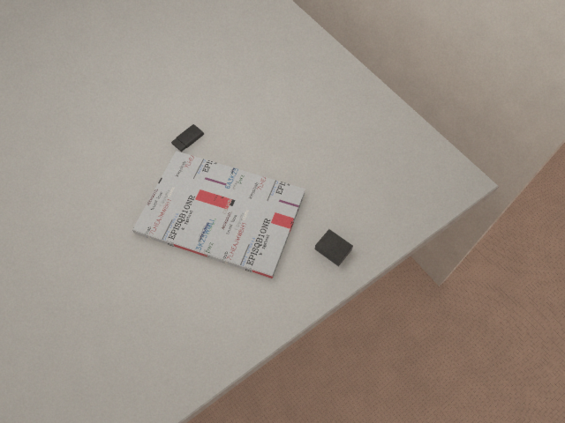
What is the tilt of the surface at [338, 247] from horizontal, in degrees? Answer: 0
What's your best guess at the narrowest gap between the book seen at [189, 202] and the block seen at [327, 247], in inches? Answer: 1.8
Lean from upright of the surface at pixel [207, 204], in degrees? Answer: 90
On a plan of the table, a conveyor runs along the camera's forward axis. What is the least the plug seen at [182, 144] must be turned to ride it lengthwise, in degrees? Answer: 44
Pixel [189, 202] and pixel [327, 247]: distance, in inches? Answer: 9.0
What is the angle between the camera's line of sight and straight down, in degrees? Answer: 28
